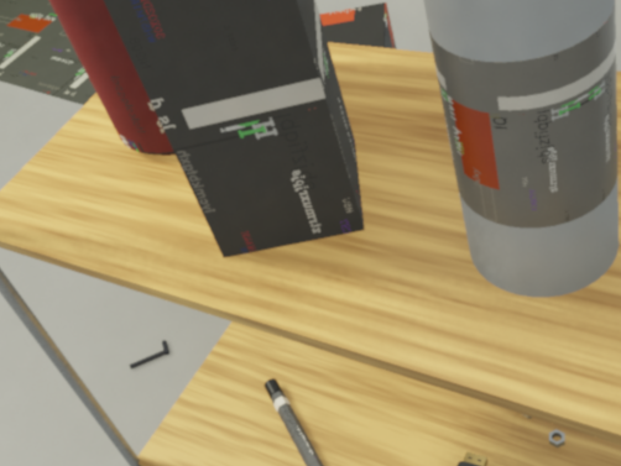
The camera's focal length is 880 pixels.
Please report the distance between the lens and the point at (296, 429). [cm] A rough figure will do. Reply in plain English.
I'd say 63 cm.
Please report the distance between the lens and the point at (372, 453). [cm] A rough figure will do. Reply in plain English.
I'd say 61 cm.
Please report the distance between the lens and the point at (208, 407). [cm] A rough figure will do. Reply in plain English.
I'd say 67 cm.
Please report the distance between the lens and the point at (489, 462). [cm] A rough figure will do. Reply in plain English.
I'd say 59 cm.
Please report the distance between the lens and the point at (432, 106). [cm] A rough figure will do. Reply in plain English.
I'd say 45 cm.
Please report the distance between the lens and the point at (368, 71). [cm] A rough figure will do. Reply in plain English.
I'd say 49 cm.
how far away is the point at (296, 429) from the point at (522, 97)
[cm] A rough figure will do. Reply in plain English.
40 cm or so.
